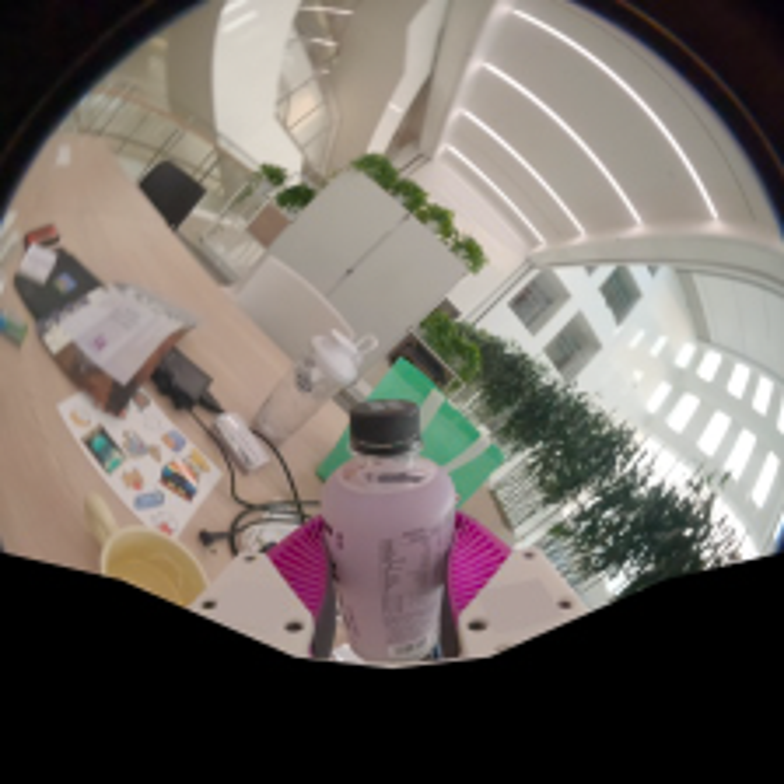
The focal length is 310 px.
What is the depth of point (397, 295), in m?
2.695
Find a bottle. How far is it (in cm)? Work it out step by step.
Pixel: (334, 362)
Edge pixels: (296, 367), (331, 396)
Size in the image = √((331 - 296)² + (396 - 367)²) = 45 px
Actual size ≈ 6.9 cm
Depth = focal length × actual size / size in the image = 310 × 6.9 / 45 = 47.5 cm
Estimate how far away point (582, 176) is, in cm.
371.0
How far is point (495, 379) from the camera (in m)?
4.496
